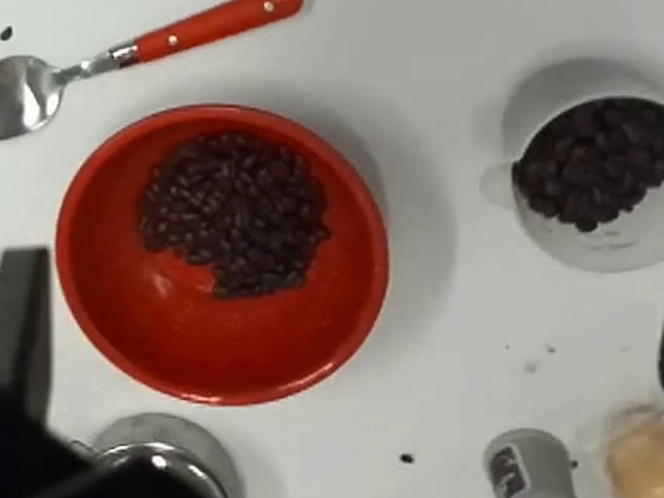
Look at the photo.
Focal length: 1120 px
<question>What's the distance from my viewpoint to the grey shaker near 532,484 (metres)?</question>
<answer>It's 0.637m away.</answer>
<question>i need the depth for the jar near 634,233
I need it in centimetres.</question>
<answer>60.5cm or so.</answer>
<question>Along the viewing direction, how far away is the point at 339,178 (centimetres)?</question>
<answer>I'd say 55.9cm.</answer>
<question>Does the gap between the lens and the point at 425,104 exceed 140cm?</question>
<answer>No.</answer>
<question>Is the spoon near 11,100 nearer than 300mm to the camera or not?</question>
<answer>No.</answer>
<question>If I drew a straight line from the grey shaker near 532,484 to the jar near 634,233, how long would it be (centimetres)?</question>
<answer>Around 14.5cm, point to point.</answer>
